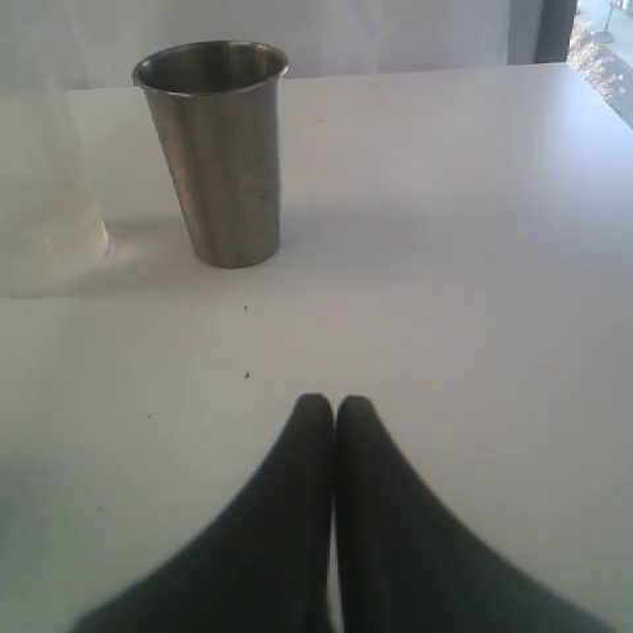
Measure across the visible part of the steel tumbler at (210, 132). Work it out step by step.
Actual size ≈ 14.2 cm
Opposite edges: (210, 41), (210, 265)
Size in pixels = 265 − 41 = 224 px
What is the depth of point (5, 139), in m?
0.36
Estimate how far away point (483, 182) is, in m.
0.51
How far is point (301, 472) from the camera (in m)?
0.09
